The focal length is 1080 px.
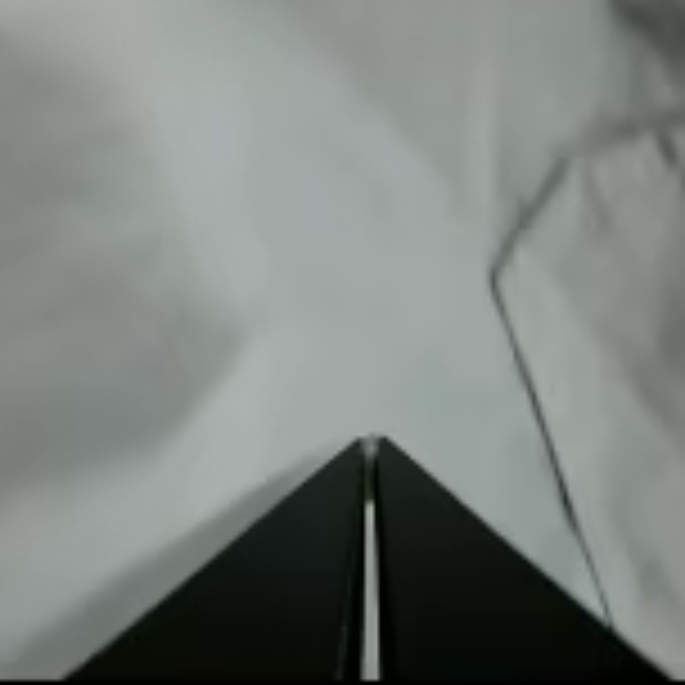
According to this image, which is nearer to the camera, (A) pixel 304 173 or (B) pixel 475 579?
(B) pixel 475 579

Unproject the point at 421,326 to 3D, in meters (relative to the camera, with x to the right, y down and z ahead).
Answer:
(0.017, -0.003, 0.228)

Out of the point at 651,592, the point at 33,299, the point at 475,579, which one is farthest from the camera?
the point at 651,592

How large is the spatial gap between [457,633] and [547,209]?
0.135m

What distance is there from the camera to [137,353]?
0.664 feet

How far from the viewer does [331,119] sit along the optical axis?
211mm

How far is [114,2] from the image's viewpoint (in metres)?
0.191

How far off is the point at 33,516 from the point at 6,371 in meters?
0.027

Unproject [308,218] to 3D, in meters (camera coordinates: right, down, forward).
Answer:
(-0.007, -0.024, 0.213)

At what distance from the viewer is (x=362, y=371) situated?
22.3 centimetres

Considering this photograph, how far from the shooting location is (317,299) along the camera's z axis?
0.216 metres

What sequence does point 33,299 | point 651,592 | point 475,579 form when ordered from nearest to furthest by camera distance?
1. point 475,579
2. point 33,299
3. point 651,592

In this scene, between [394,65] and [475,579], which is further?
[394,65]

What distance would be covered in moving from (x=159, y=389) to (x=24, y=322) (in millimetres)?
28

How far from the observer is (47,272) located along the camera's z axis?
19.3 centimetres

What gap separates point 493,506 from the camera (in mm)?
245

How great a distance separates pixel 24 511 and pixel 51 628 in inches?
0.95

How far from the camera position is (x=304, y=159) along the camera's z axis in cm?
21.0

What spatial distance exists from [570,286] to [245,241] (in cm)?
8.0

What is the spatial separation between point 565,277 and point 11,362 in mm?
122

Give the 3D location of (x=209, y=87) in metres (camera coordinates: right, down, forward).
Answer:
(-0.025, -0.047, 0.200)

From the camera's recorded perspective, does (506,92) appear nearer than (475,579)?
No

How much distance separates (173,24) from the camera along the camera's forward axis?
0.642 ft
